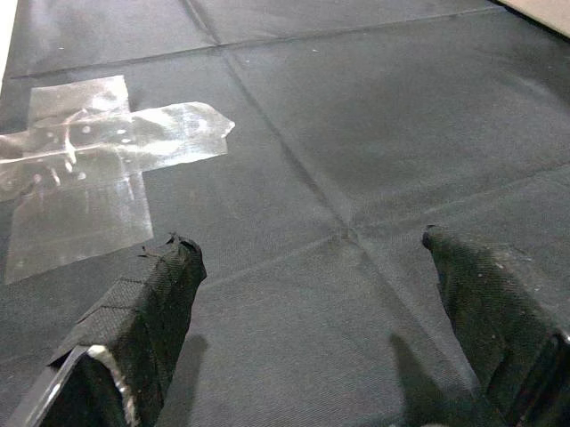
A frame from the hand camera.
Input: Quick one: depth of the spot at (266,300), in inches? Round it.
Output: That's 7 in.
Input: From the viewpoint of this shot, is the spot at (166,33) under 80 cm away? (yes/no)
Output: Yes.
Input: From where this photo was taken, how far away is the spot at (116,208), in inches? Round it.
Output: Looks like 8 in.
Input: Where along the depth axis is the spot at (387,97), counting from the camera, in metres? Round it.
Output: That's 0.30 m.
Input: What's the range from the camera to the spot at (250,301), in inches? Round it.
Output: I'd estimate 7 in.
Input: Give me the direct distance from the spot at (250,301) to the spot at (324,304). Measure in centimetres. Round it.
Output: Approximately 4 cm.
